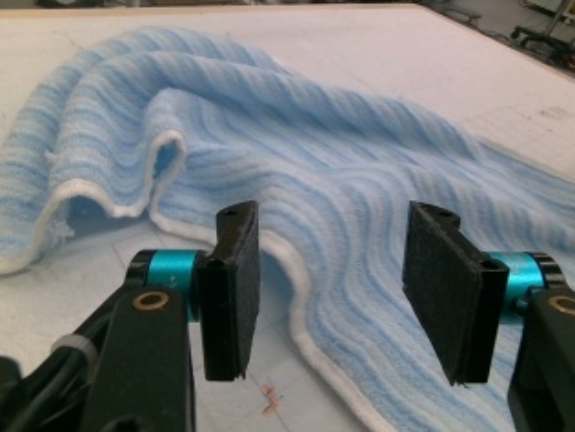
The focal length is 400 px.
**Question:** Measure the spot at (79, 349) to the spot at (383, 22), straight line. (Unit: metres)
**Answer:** 0.56

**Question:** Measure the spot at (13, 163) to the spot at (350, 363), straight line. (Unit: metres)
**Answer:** 0.18

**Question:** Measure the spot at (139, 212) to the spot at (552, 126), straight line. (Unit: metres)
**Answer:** 0.40

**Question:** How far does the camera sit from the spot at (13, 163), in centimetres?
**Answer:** 18

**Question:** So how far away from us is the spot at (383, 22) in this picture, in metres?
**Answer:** 0.52

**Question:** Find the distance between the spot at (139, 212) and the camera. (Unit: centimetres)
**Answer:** 18

